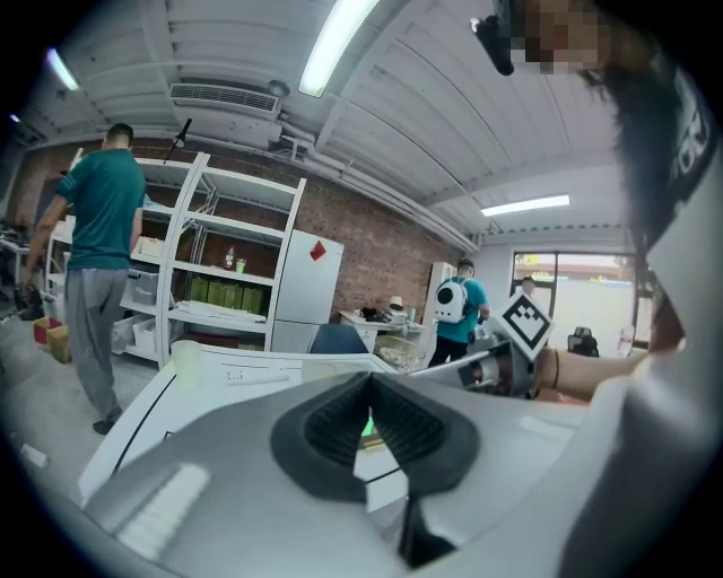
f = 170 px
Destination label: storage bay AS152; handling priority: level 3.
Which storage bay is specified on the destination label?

The destination label specifies storage bay AS152.

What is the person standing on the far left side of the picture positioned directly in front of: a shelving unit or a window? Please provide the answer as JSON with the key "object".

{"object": "shelving unit"}

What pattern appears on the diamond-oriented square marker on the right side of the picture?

The marker bears a blocky black-and-white pattern resembling a fiducial code.

Of the spot at pixel x=220, y=287 and the brick wall at x=372, y=244, is the latter farther from the camera? Write 1 for yes and 0 for no.

1

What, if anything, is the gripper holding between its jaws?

The gripper does not appear to be holding anything.

the depth at the spot at pixel x=223, y=210? Measure in meters. Round it.

1.6

